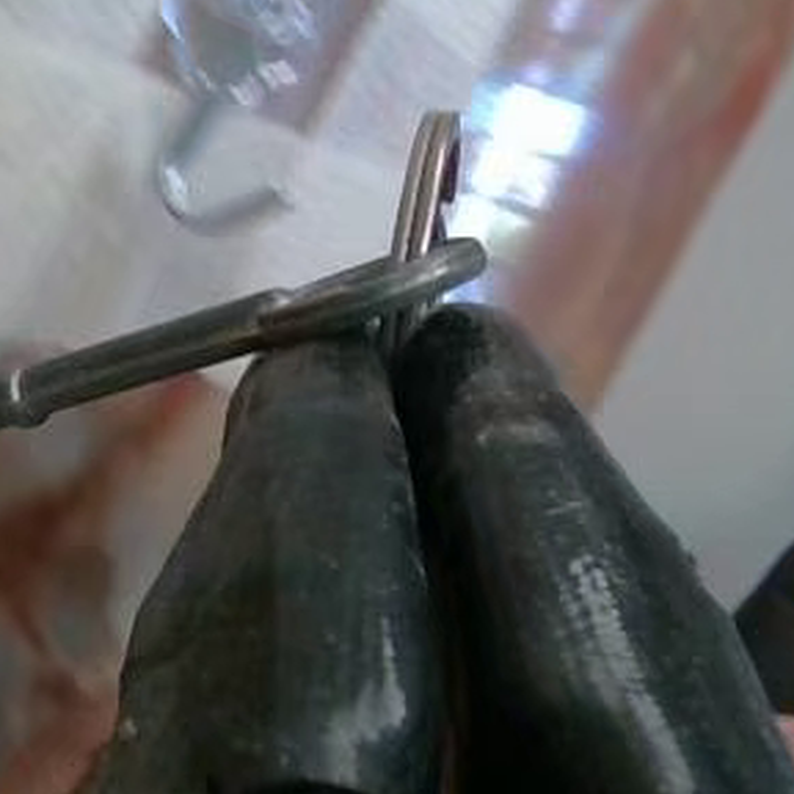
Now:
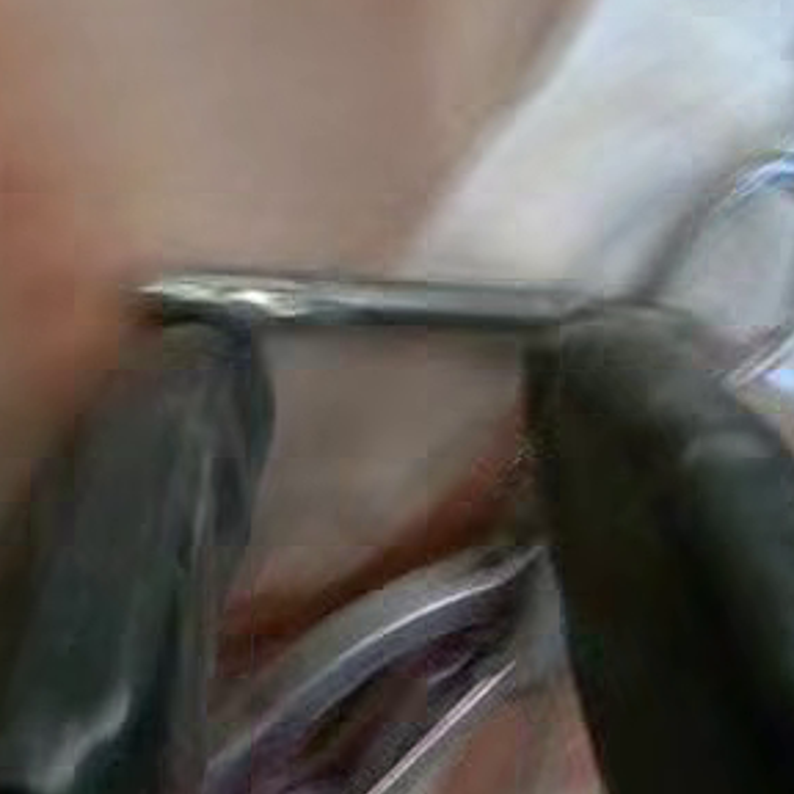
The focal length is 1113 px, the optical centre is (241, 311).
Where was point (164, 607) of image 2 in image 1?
on the gripper
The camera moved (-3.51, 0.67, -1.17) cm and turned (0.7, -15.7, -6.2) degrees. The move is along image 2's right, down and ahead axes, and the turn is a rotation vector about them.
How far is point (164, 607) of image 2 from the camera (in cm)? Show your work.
In image 1: it moves with the camera, so can't triangulate
Estimated depth ~ 6.2 cm
